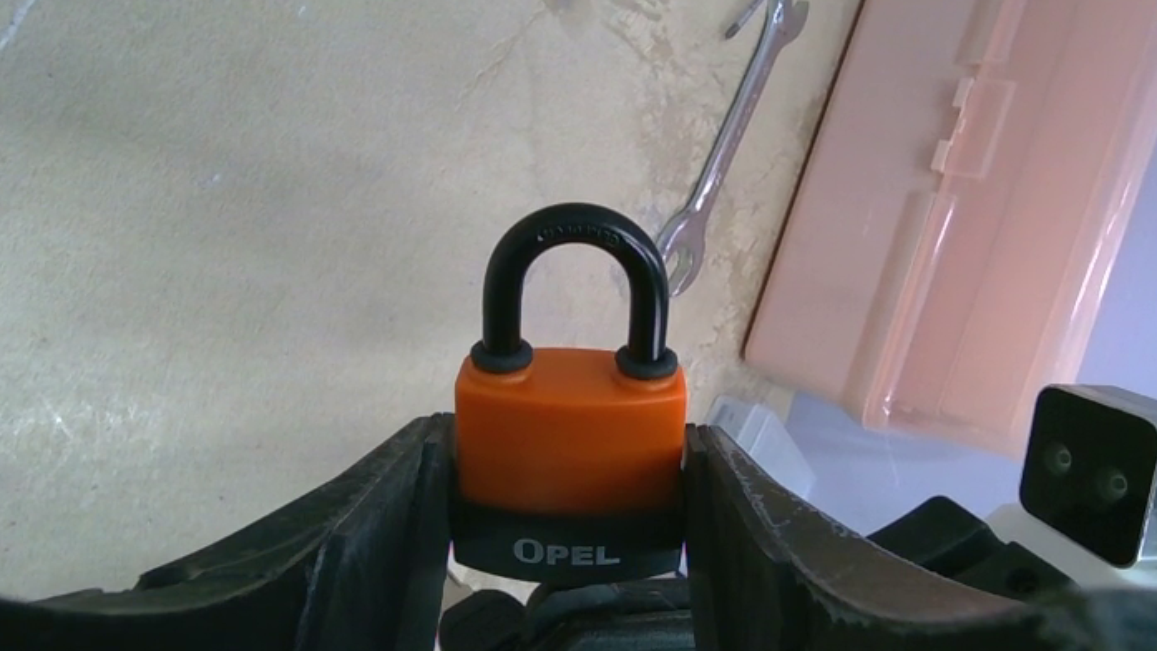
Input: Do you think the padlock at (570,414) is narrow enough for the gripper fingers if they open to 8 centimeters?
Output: Yes
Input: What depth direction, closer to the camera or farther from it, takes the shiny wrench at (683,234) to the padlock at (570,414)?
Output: closer
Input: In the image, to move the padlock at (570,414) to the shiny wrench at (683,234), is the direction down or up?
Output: up
